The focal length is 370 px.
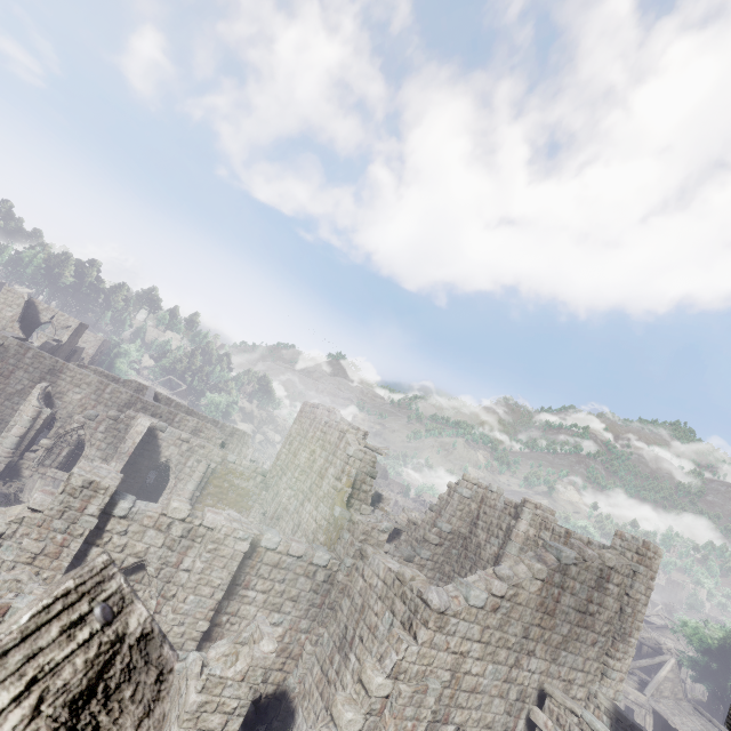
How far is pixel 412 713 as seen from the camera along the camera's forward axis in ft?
32.4

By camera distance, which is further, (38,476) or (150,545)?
(38,476)

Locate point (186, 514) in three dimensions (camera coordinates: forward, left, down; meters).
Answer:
(12.25, 5.99, 5.00)

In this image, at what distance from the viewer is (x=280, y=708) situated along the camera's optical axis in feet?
43.9

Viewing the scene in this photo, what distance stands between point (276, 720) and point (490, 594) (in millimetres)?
9245

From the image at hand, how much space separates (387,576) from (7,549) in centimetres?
1135

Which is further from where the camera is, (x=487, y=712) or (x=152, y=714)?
(x=487, y=712)

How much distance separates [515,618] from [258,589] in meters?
8.93

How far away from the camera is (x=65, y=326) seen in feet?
133

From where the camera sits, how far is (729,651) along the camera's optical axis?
38.9 meters

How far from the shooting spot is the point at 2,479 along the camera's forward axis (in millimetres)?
20750

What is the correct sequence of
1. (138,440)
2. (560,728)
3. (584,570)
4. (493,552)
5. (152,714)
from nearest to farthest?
1. (152,714)
2. (560,728)
3. (584,570)
4. (493,552)
5. (138,440)

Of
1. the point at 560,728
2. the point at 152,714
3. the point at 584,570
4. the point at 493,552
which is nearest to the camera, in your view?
the point at 152,714

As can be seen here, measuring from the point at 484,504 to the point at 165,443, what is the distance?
21.2m

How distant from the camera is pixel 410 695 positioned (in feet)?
32.3

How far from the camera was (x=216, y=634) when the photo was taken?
41.5 feet

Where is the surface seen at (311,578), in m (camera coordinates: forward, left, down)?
(14.16, 2.10, 8.25)

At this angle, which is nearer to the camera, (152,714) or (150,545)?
(152,714)

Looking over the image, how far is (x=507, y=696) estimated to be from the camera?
12.0 m

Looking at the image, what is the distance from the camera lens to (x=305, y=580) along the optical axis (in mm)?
14055

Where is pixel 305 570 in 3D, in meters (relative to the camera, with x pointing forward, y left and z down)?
(14.05, 2.31, 7.88)

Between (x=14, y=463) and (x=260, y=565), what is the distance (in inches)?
712

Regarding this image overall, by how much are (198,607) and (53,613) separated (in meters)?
14.6
